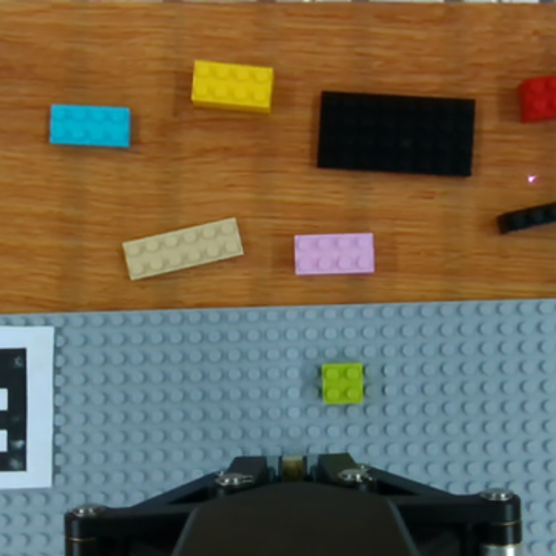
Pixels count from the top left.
the yellow-green brick width - 1.6 centimeters.
the yellow-green brick depth value - 27.8 centimeters.
